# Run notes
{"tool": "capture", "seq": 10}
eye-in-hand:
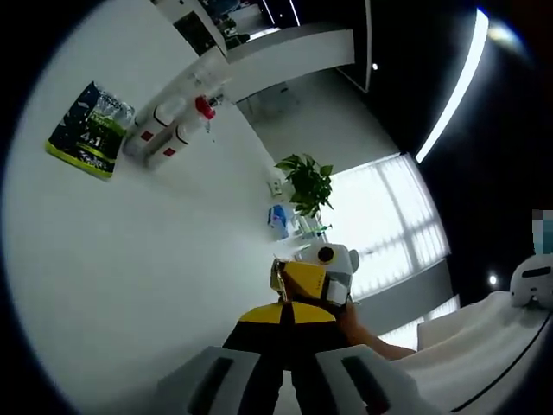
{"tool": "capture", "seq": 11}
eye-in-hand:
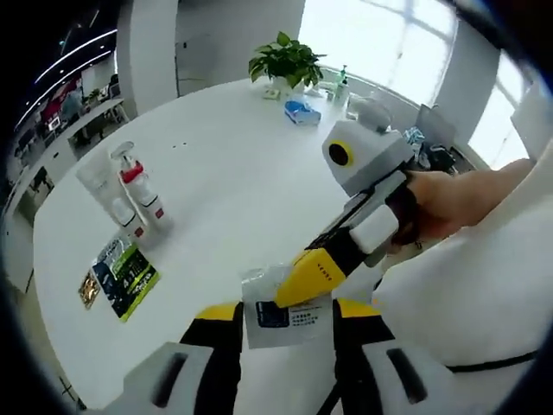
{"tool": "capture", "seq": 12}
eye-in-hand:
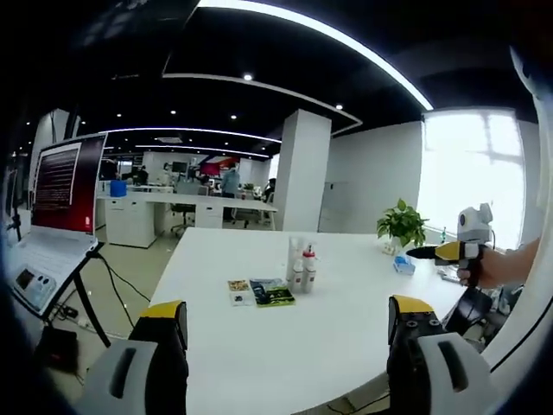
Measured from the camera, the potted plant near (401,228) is 1.03m away.
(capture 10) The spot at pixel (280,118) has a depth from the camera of 2.81m.
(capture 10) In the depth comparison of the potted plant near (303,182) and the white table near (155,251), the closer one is the white table.
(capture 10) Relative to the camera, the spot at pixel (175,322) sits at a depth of 0.18m.
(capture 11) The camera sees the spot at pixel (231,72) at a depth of 1.97m.
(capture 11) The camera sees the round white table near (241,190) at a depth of 0.36m.
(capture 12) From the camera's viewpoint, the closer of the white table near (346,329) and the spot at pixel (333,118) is the white table near (346,329).
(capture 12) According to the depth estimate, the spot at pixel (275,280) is 0.62m from the camera.
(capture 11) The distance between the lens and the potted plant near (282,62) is 0.62m.
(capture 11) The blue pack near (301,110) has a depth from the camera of 0.57m.
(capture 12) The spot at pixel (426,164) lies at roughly 1.98m from the camera.
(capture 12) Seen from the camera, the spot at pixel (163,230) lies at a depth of 3.06m.
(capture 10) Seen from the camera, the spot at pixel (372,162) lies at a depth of 2.36m.
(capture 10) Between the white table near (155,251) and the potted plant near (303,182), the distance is 0.88m.
